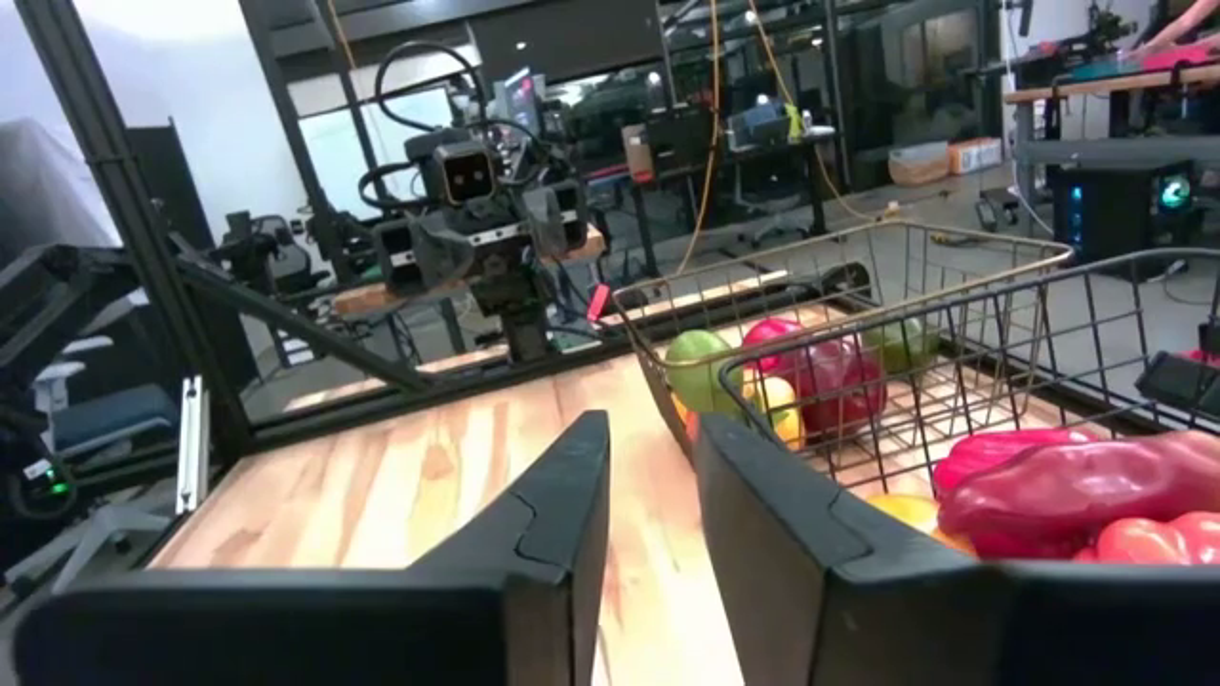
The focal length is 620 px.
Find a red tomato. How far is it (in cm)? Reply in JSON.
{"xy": [1137, 542], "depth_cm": 22.0}
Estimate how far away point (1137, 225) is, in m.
2.64
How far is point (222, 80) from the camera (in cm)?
361.4
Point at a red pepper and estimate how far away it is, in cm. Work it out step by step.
Pixel: (1032, 507)
Endpoints: (1075, 445), (1085, 543)
Size in the image = √((1085 − 1075)² + (543 − 445)²) = 99 px
Physical size ≈ 4.3 cm
Depth = focal length × physical size / size in the image = 620 × 4.3 / 99 = 26.9 cm
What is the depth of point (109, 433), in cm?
228.5
